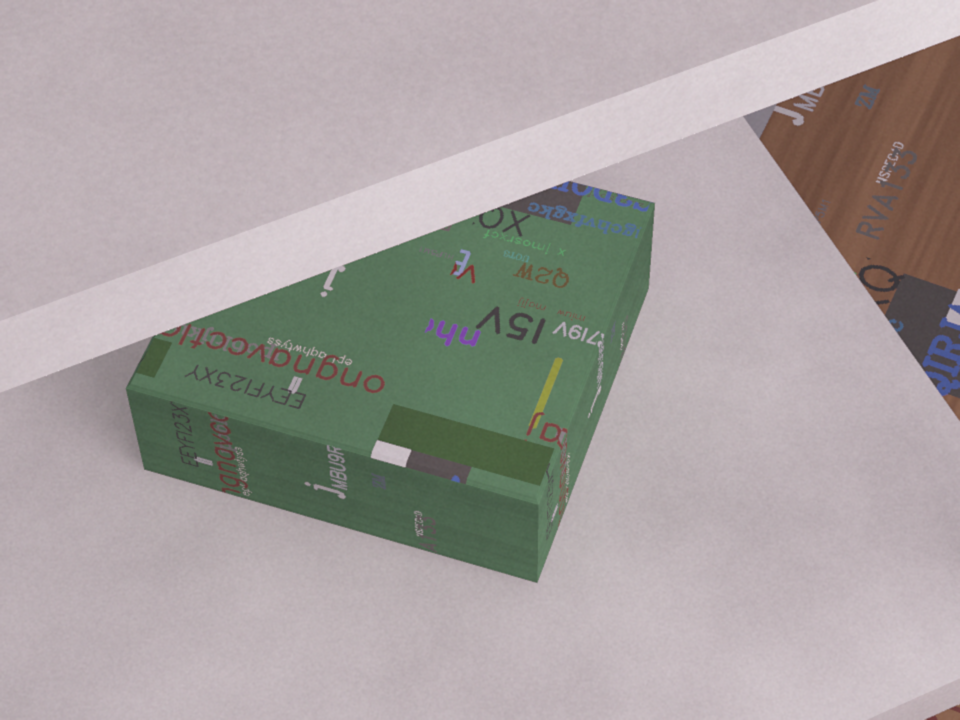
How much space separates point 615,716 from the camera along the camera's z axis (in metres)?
0.441

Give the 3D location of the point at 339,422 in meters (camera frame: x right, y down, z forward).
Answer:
(-0.026, 0.011, 0.444)

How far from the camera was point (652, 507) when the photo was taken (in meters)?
0.467

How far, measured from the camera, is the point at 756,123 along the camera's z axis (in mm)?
799

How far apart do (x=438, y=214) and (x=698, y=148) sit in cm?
25.8

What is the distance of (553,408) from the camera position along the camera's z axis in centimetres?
44.6

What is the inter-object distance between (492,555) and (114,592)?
7.2cm

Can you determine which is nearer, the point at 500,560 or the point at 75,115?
the point at 75,115

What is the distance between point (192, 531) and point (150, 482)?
0.014 m

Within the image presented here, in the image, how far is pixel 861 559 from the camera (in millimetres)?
460

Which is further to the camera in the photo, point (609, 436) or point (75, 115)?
point (609, 436)

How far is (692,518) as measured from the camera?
466 mm

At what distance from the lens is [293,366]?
0.452 m

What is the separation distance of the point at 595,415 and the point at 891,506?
5.9 cm

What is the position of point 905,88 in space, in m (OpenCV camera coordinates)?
(0.141, -0.090, 0.807)

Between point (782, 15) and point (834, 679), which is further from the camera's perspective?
point (834, 679)

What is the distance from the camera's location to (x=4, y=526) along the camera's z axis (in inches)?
18.37
